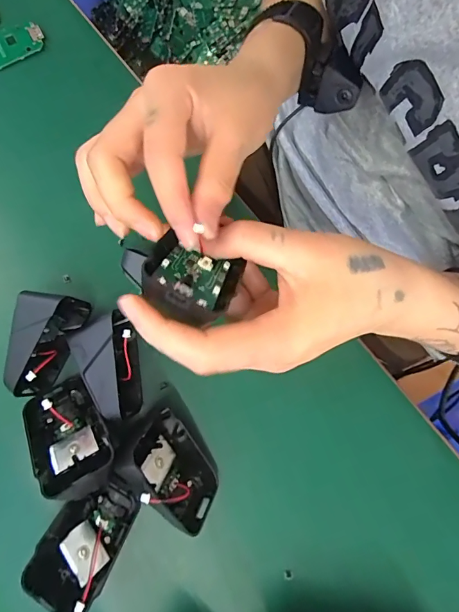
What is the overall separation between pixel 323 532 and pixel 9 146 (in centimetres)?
38.1

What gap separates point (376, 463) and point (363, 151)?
0.25 m

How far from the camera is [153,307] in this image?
17.7 centimetres

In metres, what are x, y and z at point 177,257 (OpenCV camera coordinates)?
(-0.027, -0.026, 0.199)

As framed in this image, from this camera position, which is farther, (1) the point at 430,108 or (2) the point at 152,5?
(2) the point at 152,5

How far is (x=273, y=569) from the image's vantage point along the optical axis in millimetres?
307

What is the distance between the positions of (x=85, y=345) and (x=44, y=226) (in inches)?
4.81

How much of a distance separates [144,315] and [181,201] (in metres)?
0.06

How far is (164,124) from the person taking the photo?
6.93 inches

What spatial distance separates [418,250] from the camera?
34.4 centimetres

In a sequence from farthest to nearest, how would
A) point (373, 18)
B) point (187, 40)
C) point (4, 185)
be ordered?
point (187, 40) → point (4, 185) → point (373, 18)

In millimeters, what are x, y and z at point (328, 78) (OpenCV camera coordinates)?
(70, -163, 268)

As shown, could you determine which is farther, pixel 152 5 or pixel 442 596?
pixel 152 5

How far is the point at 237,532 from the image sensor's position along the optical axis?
31.8 centimetres

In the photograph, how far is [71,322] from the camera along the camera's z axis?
28.8 centimetres

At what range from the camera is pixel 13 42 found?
0.29 metres

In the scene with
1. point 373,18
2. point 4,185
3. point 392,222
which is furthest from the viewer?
point 392,222

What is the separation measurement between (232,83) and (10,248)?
220 mm

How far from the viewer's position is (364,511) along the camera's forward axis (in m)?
0.33

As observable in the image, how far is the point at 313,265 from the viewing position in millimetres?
199

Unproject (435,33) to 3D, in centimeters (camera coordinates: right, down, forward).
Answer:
(10.3, -13.9, 19.2)

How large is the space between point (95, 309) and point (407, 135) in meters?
0.24

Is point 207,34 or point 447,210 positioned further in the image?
point 207,34
